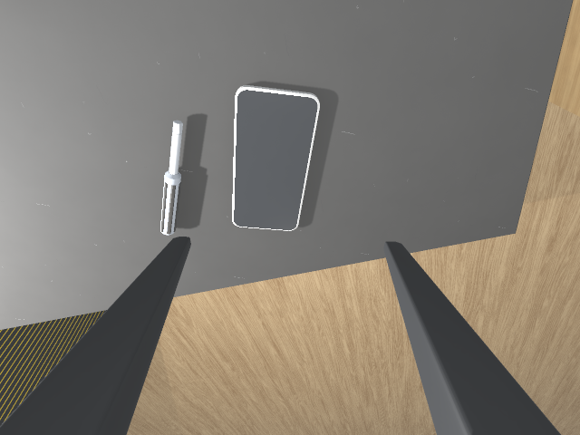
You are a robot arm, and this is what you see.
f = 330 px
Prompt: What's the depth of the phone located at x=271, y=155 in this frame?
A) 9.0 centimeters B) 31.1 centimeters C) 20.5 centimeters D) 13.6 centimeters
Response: B

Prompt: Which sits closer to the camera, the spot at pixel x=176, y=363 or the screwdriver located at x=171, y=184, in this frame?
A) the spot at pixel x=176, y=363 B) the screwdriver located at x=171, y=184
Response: B

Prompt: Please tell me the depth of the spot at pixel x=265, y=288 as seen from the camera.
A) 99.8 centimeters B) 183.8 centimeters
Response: B

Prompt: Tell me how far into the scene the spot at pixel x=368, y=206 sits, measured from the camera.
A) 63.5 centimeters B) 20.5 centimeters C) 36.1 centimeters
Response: C

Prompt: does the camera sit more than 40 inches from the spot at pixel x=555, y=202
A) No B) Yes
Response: B

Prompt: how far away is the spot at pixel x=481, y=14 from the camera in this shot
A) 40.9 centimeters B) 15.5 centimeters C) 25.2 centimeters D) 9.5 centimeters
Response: C

